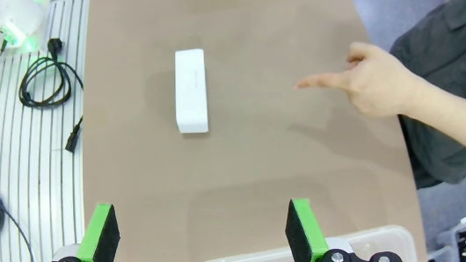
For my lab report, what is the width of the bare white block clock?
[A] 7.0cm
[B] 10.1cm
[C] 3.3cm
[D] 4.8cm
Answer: D
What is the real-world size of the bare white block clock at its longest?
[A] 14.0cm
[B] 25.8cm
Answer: A
